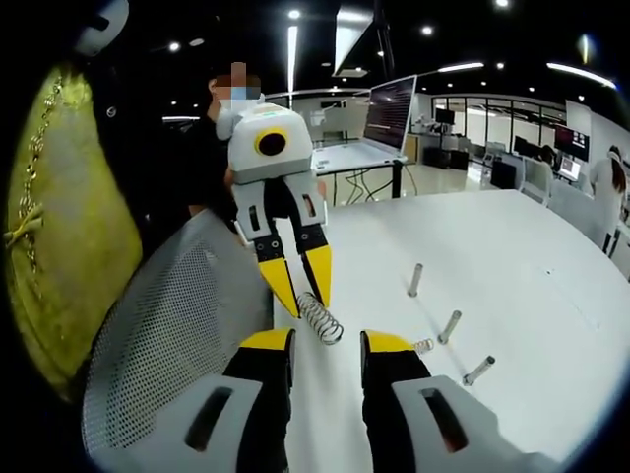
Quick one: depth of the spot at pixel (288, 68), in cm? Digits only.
361.8
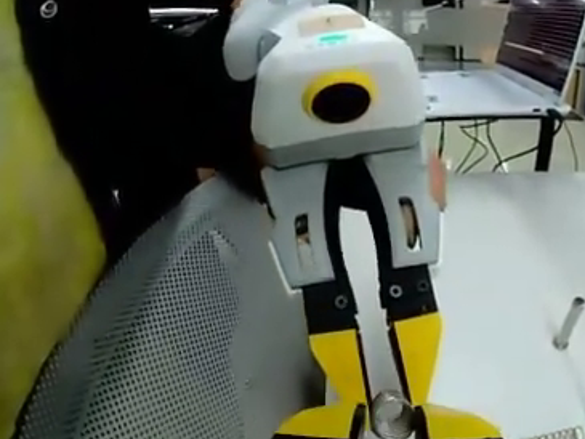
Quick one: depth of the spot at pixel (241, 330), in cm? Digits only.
25.5
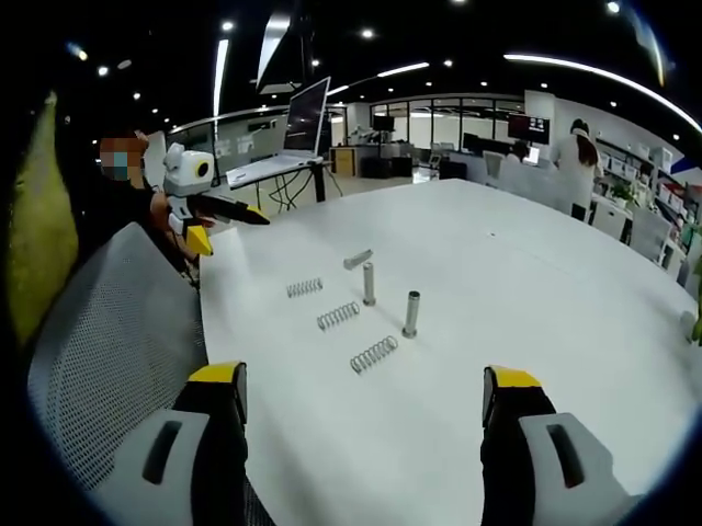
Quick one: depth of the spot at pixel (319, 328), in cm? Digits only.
26.7
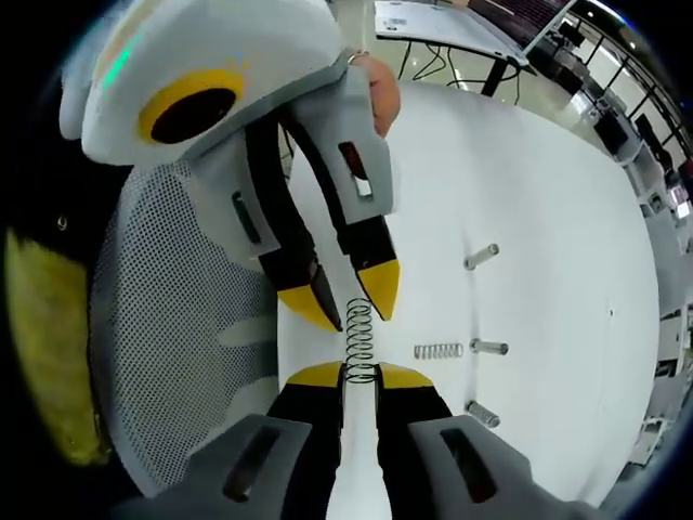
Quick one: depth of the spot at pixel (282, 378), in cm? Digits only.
21.7
